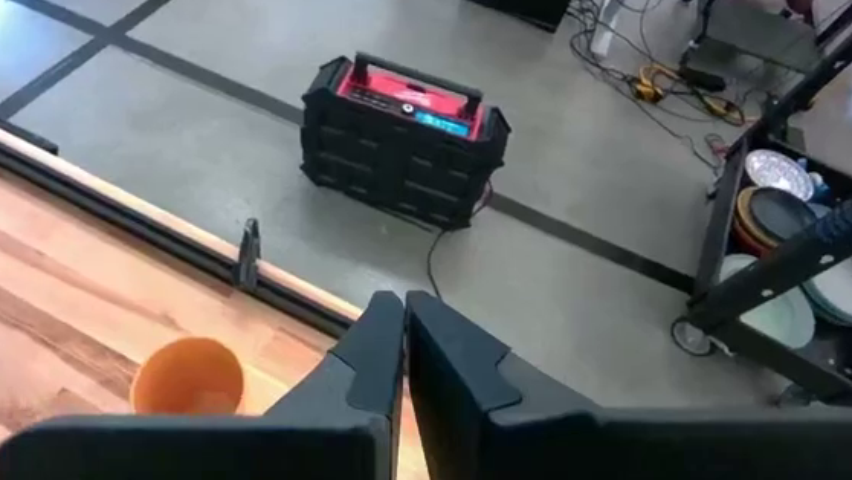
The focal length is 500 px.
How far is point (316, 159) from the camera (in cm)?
146.6
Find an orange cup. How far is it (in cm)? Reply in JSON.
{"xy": [187, 382], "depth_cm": 39.0}
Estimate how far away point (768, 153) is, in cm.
155.4
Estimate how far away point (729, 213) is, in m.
1.426
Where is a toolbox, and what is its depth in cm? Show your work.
Pixel: (405, 139)
Opposite edges: (305, 107), (494, 170)
Size in pixels = √((494 - 305)² + (170 - 107)²) = 199 px
True size ≈ 51.7 cm
Depth = focal length · true size / size in pixels = 500 · 51.7 / 199 = 129.9 cm
